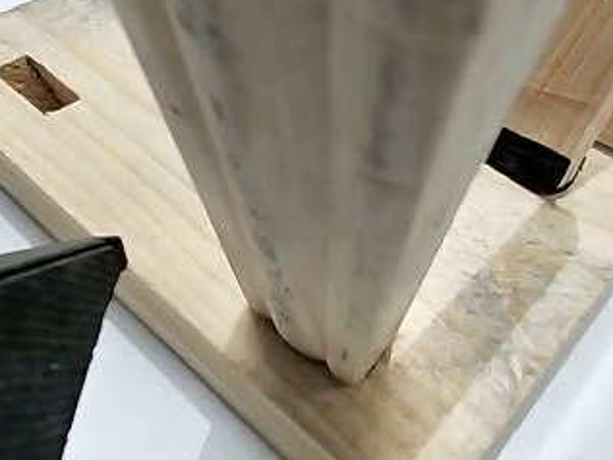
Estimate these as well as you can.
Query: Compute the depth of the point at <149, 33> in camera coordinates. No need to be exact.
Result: Approx. 63 mm
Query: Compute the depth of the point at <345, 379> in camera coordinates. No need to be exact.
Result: Approx. 132 mm
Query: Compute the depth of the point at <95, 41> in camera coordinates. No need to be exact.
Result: Approx. 229 mm
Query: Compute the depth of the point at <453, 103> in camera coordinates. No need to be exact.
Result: Approx. 54 mm
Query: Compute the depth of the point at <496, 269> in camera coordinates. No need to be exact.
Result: Approx. 157 mm
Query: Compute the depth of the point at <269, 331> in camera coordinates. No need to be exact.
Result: Approx. 145 mm
